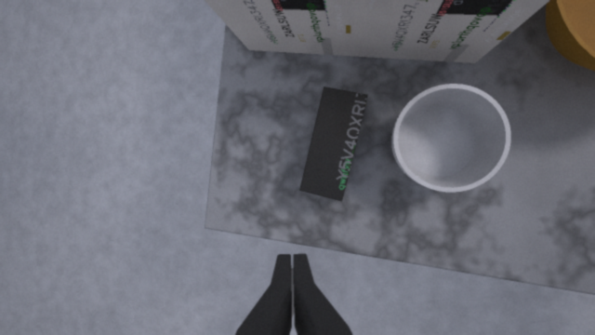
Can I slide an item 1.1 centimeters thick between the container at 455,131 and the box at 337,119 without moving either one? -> yes
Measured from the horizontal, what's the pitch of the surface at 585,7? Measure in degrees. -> 0
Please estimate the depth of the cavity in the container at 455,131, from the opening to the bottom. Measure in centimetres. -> 3.7
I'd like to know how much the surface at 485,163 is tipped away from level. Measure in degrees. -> 85
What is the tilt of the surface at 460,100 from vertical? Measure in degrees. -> 6
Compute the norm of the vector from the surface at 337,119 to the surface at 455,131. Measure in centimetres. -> 9.3
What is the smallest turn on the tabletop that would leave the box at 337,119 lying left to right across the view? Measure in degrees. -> 77
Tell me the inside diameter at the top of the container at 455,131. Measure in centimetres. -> 6.5
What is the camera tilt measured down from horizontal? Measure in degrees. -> 79
